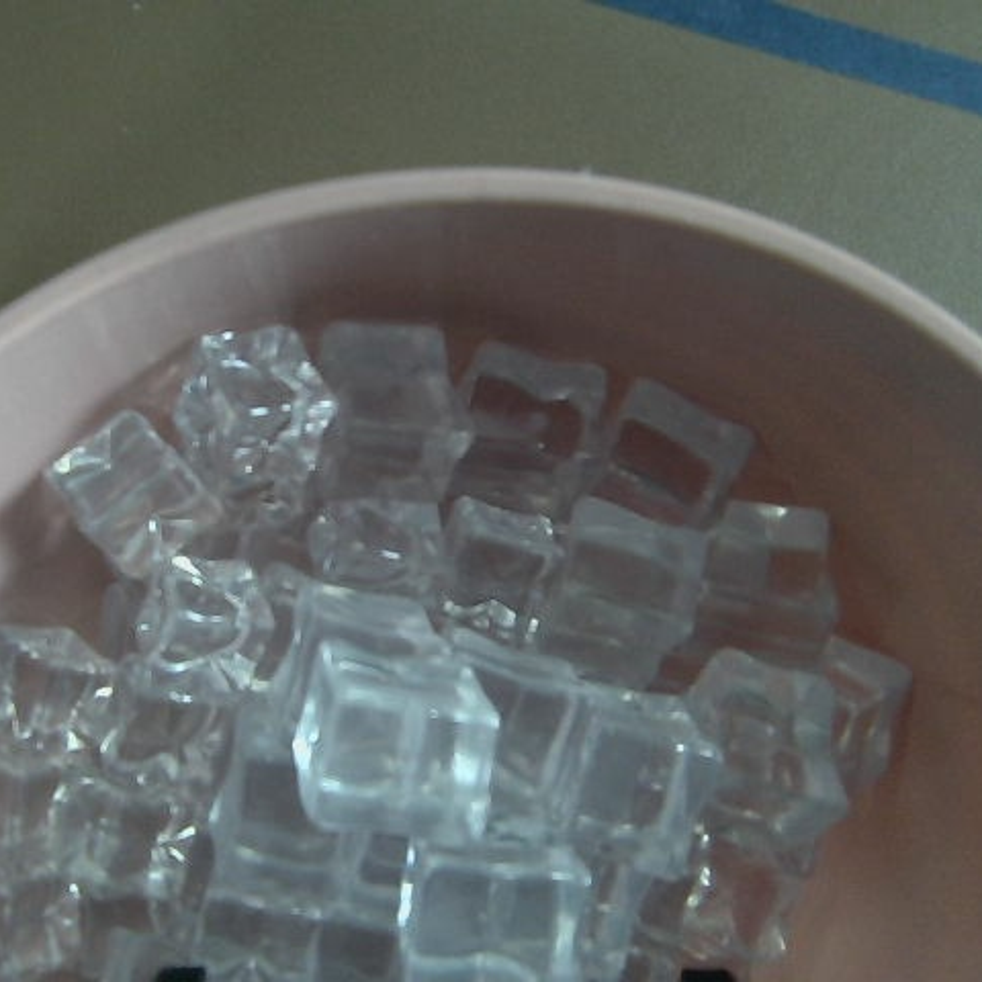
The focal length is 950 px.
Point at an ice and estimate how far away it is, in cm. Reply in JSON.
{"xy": [131, 492], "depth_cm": 15.3}
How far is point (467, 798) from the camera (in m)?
0.145
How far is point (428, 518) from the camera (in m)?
0.157
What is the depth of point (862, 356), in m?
0.122
